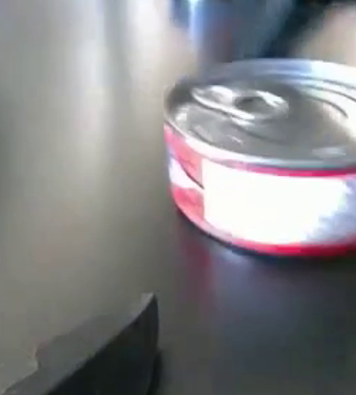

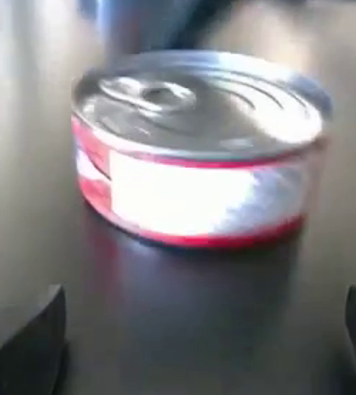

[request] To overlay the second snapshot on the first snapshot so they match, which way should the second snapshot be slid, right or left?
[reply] right
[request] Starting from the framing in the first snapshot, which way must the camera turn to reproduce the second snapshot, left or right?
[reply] right
